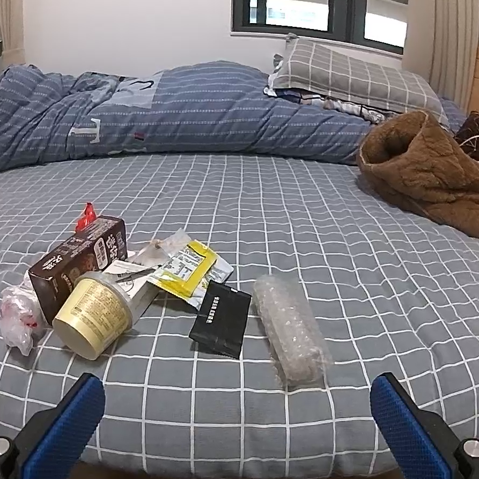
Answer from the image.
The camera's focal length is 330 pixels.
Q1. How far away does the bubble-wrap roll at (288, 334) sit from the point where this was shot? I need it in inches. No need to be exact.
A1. 14 in

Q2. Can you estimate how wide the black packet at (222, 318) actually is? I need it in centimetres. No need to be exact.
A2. 6 cm

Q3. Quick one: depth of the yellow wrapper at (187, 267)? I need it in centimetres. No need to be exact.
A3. 44 cm

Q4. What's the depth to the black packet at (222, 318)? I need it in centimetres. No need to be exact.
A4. 39 cm

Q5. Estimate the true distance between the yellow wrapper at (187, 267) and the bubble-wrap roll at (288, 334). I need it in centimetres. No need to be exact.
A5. 17 cm

